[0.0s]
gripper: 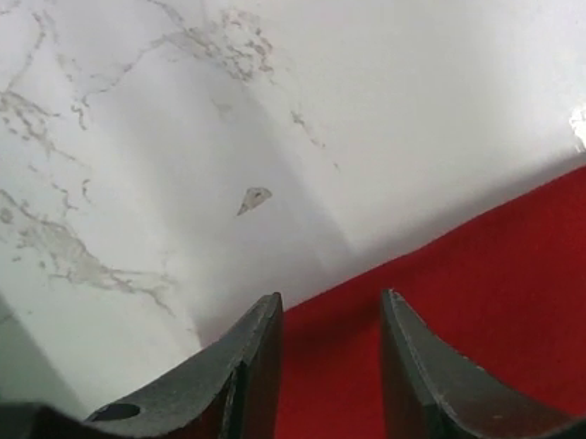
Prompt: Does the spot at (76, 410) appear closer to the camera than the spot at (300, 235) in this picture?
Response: No

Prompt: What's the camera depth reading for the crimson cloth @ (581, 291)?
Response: About 16.1 cm

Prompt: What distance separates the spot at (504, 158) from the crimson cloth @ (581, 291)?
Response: About 4.8 cm

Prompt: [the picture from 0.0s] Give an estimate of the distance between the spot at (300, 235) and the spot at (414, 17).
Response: About 6.9 cm

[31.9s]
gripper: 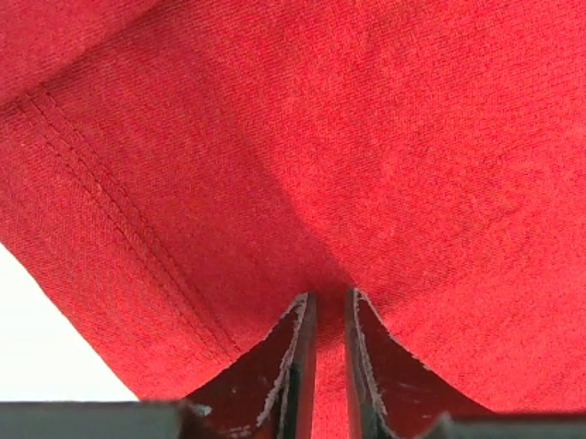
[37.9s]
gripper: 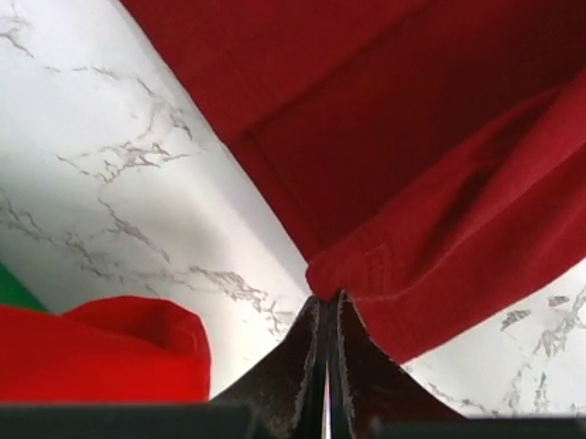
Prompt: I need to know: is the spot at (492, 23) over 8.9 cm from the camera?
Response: Yes

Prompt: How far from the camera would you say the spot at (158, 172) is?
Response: About 22.5 cm

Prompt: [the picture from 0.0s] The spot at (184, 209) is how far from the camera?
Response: About 17.0 cm

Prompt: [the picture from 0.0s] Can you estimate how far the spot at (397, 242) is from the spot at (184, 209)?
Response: About 6.5 cm

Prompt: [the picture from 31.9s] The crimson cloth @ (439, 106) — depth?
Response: About 12.8 cm

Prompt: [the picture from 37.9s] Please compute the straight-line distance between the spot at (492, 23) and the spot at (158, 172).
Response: About 13.9 cm

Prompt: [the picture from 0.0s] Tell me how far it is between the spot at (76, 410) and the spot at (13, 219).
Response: About 6.9 cm

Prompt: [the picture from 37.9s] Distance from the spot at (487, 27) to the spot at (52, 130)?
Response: About 16.9 cm

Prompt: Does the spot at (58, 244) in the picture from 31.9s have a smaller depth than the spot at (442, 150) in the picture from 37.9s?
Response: Yes

